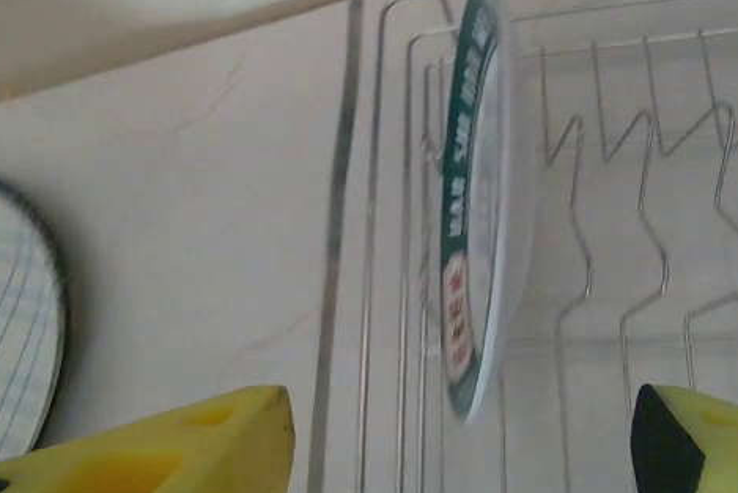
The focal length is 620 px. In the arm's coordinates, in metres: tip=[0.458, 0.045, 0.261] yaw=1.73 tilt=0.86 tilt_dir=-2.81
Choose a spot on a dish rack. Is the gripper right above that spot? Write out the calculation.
Dish rack: pixel (712, 213)
Going straight down, the gripper lands at: (555, 437)
Error right in the picture ≈ 0.089 m
Error up in the picture ≈ 0.113 m
Picture right, in the arm's axes = (cos(yaw), sin(yaw)) = (cos(1.73), sin(1.73)) = (-0.159, 0.987)
Picture up, in the arm's axes = (-sin(yaw), cos(yaw)) = (-0.987, -0.159)
Move = error right * picture right + error up * picture up = 0.089 * (-0.159, 0.987) + 0.113 * (-0.987, -0.159) = (-0.126, 0.070) m
New position = tip + move = (0.458, 0.045) + (-0.126, 0.070) = (0.332, 0.115) m
Distance to move = sqrt((-0.126)^2 + 0.070^2) = 0.144 m
Lined up (within 0.02 m)? 0.144 >= 0.02, so no
